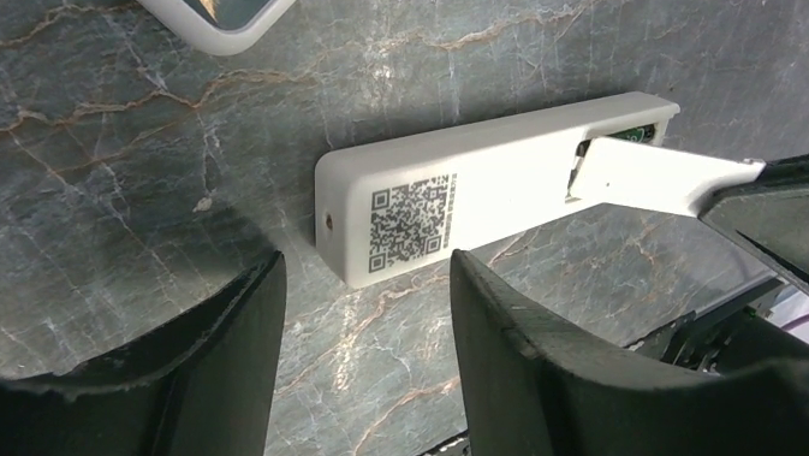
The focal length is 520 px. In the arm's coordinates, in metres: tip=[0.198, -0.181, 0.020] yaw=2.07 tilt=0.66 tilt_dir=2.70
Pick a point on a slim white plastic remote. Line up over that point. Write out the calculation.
Slim white plastic remote: at (422, 195)
Where the gripper would land: (365, 262)
Offset right in the picture ≈ 0.014 m
Offset up in the picture ≈ 0.021 m
Picture right, in the arm's axes = (cos(yaw), sin(yaw)) = (cos(2.07), sin(2.07)) = (-0.479, 0.878)
Picture up, in the arm's axes = (-sin(yaw), cos(yaw)) = (-0.878, -0.479)
Move = offset right × picture right + offset up × picture up = 0.014 × (-0.479, 0.878) + 0.021 × (-0.878, -0.479) = (-0.025, 0.002) m
Target = tip + move = (0.198, -0.181) + (-0.025, 0.002) = (0.173, -0.179) m
Distance to move = √((-0.025)² + 0.002²) = 0.025 m
Lined up before the move (within 0.02 m)? 0.025 ≥ 0.02, so no
